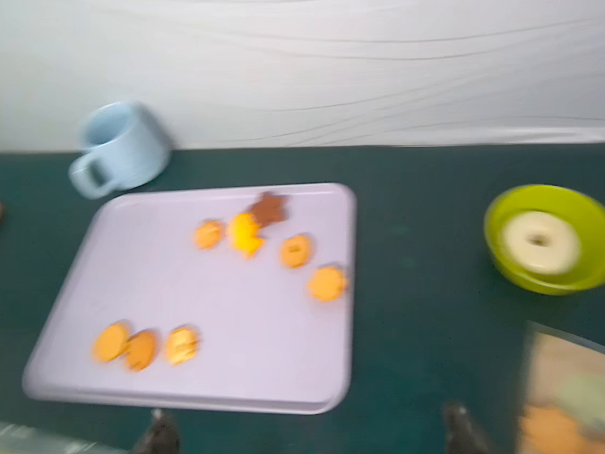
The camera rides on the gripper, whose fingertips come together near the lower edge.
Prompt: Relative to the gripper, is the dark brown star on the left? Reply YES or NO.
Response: YES

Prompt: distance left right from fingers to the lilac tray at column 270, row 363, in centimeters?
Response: The left/right gap between the gripper fingers and the lilac tray measures 4.6 centimeters left.

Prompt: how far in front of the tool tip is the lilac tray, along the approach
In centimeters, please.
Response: Looking down the gripper's axis, the fingertips are behind the lilac tray by 23.1 centimeters.

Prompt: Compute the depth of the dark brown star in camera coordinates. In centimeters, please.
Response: The range from the camera to the dark brown star is 49.7 centimeters.

